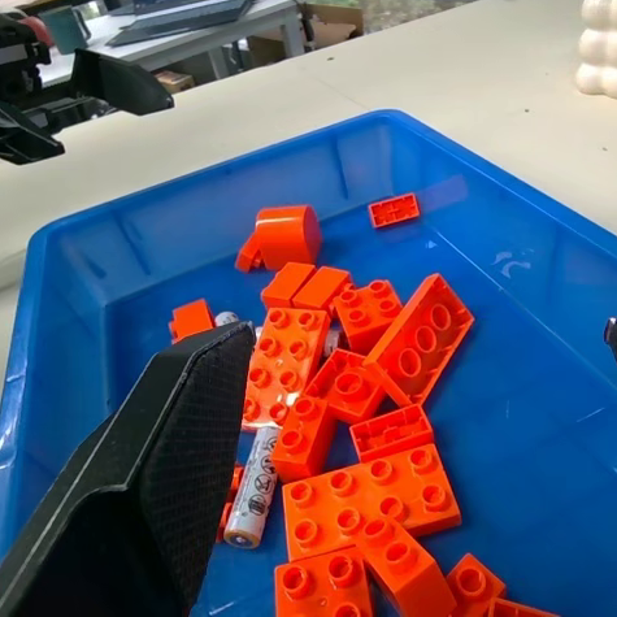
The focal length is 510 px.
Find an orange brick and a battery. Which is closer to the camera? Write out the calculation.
Orange brick: pixel (412, 578), depth ≈ 13.9 cm
Battery: pixel (247, 520), depth ≈ 17.5 cm
Comparison: 13.9 < 17.5
Closer: orange brick
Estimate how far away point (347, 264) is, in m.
0.300
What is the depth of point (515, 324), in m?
0.231
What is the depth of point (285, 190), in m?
0.329
